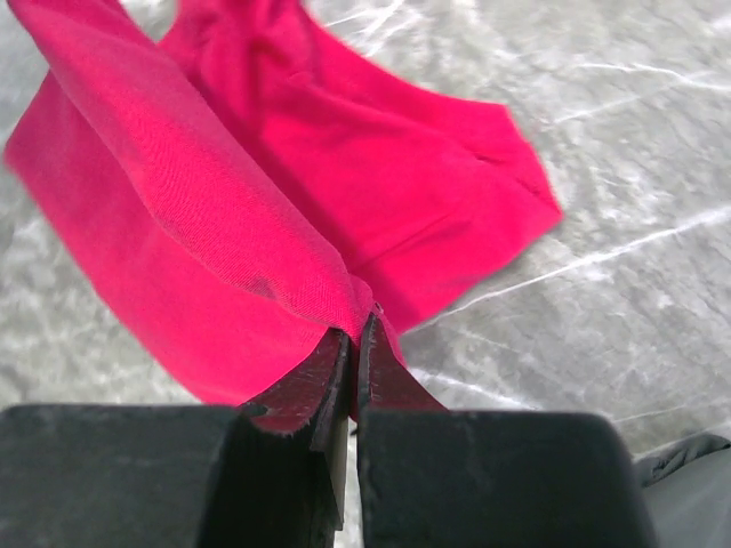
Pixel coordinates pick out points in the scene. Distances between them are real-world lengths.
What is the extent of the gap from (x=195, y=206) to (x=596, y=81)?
0.699 ft

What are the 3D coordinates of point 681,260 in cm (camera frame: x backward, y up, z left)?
(-24.1, 0.6, -16.7)

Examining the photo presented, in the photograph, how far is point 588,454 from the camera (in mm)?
32

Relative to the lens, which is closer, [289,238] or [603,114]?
[289,238]

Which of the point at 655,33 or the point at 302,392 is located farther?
the point at 655,33

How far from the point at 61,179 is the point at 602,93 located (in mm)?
301

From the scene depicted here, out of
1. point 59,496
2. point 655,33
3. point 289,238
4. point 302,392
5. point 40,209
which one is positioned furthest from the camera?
point 40,209

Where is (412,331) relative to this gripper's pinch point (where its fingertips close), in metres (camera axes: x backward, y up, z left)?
(-0.111, -0.016, -0.028)

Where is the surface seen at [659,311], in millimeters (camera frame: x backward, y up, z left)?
(-245, -22, -157)

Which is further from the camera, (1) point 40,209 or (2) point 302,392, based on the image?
(1) point 40,209

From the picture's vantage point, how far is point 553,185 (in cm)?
24.4

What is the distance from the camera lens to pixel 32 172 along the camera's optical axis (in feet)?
0.84

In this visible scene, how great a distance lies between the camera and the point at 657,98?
0.768ft

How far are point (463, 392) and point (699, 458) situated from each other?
0.404ft

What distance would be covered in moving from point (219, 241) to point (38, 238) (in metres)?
0.21

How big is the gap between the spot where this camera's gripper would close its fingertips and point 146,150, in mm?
93

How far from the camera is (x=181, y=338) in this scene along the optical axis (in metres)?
0.25

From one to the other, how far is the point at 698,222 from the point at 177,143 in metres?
0.26

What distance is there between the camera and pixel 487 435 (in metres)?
0.03

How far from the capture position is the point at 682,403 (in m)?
0.25

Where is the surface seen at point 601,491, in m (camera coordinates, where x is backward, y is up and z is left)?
(-0.030, -0.015, -0.015)

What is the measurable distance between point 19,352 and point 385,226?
0.828 feet

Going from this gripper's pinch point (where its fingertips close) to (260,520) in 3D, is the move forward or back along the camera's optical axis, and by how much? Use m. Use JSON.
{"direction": "back", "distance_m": 0.107}

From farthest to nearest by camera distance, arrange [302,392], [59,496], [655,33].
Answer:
[655,33], [302,392], [59,496]

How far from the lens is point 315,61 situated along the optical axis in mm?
242

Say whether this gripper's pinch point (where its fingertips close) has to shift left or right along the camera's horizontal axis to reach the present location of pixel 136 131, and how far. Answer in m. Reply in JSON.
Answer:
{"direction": "left", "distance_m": 0.076}

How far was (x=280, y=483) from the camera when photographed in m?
0.05
